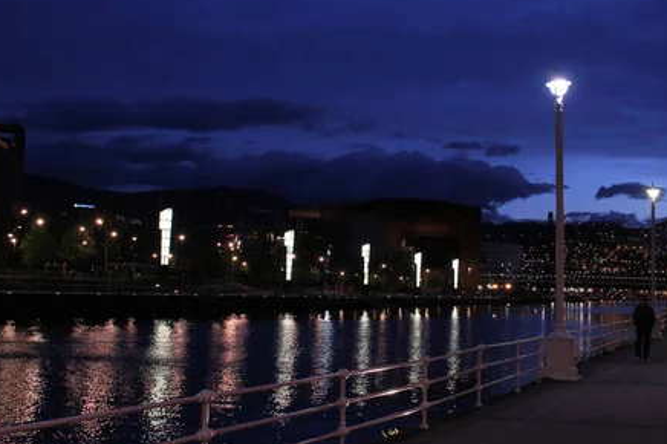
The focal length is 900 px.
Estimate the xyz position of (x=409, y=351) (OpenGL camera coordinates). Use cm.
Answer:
(498, -849, -5915)

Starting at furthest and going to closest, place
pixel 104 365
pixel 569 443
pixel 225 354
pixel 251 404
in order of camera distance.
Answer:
pixel 225 354 → pixel 104 365 → pixel 251 404 → pixel 569 443

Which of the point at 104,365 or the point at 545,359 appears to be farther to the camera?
the point at 104,365

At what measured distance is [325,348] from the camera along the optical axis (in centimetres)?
5902

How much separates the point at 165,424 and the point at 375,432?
19.5ft

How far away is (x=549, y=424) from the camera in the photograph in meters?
14.6

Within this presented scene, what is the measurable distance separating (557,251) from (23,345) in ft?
132

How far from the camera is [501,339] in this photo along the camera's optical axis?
7575 centimetres

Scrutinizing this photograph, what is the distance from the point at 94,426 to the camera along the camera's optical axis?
24782 millimetres

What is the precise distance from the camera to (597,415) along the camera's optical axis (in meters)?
15.6

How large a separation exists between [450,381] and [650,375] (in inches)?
570

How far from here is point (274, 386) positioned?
9.50m

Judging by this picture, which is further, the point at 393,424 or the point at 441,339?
the point at 441,339

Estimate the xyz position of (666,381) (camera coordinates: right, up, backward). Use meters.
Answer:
(8.11, -3.90, -21.75)

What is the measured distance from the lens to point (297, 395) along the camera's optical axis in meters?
31.6

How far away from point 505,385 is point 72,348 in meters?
28.7

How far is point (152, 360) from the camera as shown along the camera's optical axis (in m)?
47.4

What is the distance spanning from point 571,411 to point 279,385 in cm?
857

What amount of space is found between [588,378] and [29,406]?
57.7ft

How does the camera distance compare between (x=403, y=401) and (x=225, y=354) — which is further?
(x=225, y=354)

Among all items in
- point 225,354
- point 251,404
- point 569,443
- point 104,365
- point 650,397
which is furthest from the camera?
point 225,354

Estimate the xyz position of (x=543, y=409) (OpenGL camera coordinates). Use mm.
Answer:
(3883, -3460, -16549)

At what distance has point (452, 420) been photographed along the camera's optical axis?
50.7 feet
